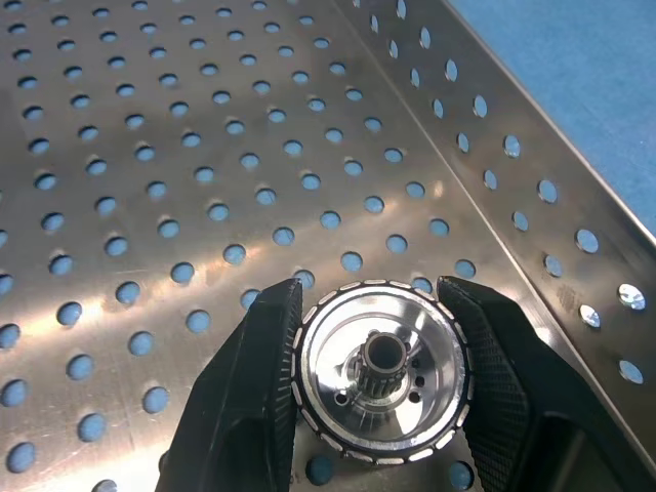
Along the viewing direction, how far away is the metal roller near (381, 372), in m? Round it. ~0.07 meters
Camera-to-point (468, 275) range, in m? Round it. ~0.14 meters
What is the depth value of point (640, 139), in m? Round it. ~0.16 meters
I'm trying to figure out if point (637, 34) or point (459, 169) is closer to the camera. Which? point (459, 169)
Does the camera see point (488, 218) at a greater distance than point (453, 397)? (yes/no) yes
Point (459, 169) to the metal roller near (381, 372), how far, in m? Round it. ~0.10 meters
